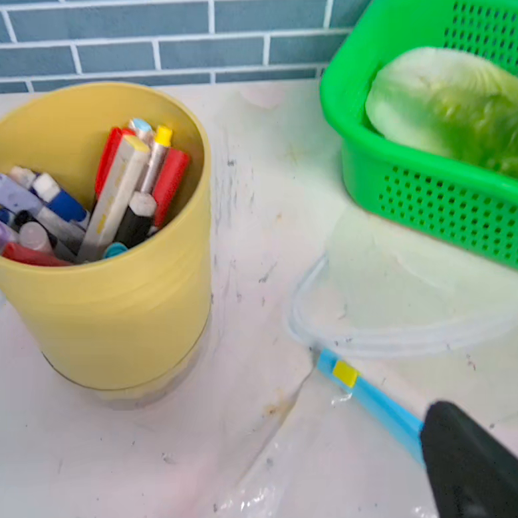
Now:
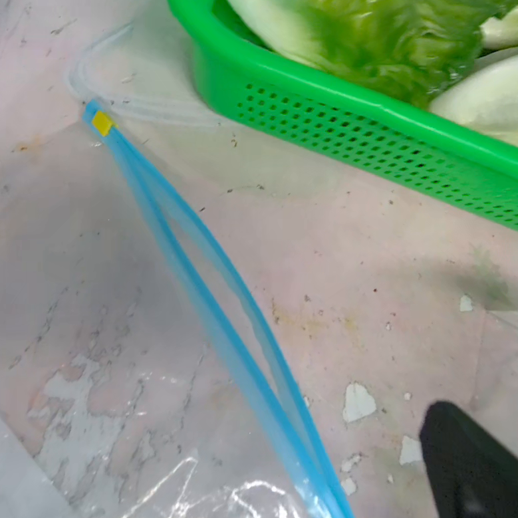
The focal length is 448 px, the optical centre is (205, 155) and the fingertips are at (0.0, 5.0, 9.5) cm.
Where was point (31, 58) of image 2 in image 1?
[250, 311]
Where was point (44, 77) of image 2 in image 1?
[267, 328]
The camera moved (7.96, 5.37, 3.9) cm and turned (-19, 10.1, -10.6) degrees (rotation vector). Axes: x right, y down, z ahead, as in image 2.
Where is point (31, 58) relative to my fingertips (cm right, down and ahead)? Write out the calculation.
Same point in image 1: (250, 311)
Lens distortion: small
Without the rotation = (250, 311) rotated by (19, -10.1, 10.6) degrees = (156, 155)
Shift in x = 156 − 31 = 125 px
Pixels from centre = 156 − 205 = -49 px
Depth = (focal length × move right − pixels from centre × move ahead) ÷ shift = (448 × 7.96 − (-49) × 3.9) ÷ 125 = (3566.08 − (-191.1)) ÷ 125 = 3757.18 ÷ 125 = 30.1 cm
Right of the camera ≈ -11.7 cm
Down from the camera ≈ -6.1 cm
From the fingertips = (right, down, depth) − fingertips = (-11.7, -6.1, 30.1) − (0.0, 5.0, 9.5) = (-11.7, -11.1, 20.6) cm
Between the fingers? no
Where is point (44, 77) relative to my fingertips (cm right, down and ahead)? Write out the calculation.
Same point in image 1: (267, 328)
Lens distortion: small
Without the rotation = (267, 328) rotated by (19, -10.1, 10.6) degrees = (169, 172)
Shift in x = 169 − 44 = 125 px
Pixels from centre = 169 − 205 = -36 px
Depth = (focal length × move right − pixels from centre × move ahead) ÷ shift = (448 × 7.96 − (-36) × 3.9) ÷ 125 = (3566.08 − (-140.4)) ÷ 125 = 3706.48 ÷ 125 = 29.7 cm
Right of the camera ≈ -10.7 cm
Down from the camera ≈ -4.9 cm
From the fingertips = (right, down, depth) − fingertips = (-10.7, -4.9, 29.7) − (0.0, 5.0, 9.5) = (-10.7, -9.9, 20.2) cm
Between the fingers? no
